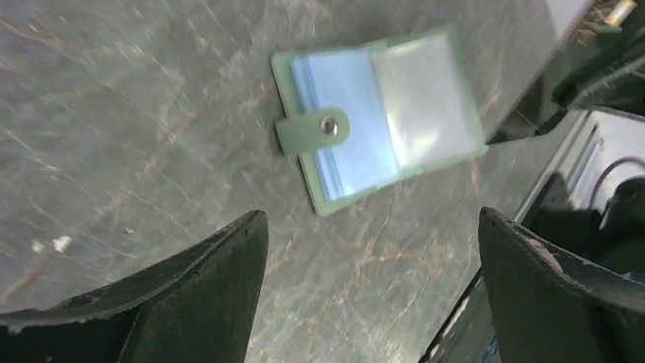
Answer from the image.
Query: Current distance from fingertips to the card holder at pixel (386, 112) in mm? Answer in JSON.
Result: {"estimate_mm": 175}
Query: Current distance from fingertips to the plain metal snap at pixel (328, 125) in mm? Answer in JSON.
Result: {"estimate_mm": 114}
